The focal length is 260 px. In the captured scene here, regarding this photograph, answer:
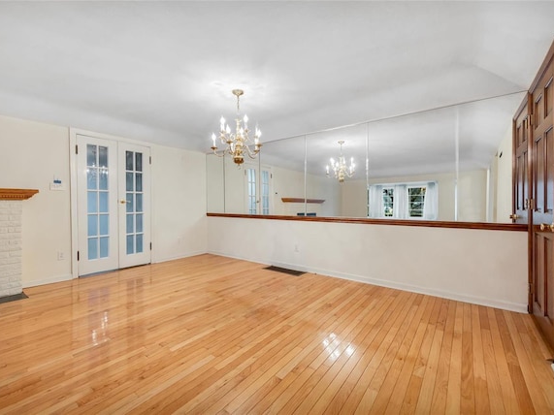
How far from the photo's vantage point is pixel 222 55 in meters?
2.35

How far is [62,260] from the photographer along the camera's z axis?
151 inches

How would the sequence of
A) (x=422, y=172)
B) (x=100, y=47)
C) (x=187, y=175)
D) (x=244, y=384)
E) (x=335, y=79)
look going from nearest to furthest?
(x=244, y=384), (x=100, y=47), (x=335, y=79), (x=422, y=172), (x=187, y=175)

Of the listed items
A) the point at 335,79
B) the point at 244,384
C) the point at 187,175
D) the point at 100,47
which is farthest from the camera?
the point at 187,175

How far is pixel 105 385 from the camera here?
5.35 feet

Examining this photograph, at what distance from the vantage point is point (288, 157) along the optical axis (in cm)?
491

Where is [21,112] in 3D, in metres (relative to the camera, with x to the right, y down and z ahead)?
(-3.33, -1.23, 3.35)

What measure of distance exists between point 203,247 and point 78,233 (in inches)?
96.0

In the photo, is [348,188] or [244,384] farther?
[348,188]

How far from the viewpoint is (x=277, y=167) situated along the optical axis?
5119 millimetres

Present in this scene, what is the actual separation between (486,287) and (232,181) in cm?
451

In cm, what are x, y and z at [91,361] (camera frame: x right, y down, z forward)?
(-135, 112, 188)

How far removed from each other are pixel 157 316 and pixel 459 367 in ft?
8.52

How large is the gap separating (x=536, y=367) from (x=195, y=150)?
5.71m

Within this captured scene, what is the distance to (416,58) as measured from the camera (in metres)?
2.41

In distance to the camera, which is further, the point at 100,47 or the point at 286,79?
the point at 286,79

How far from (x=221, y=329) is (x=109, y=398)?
98 cm

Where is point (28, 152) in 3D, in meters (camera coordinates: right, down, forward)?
(-3.42, -0.76, 3.53)

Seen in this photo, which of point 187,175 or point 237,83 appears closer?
point 237,83

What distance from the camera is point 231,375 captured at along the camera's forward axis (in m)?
1.74

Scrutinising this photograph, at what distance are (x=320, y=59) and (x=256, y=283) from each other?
113 inches

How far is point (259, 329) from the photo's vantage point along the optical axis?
2.39m

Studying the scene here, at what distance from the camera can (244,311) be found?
2.77 metres
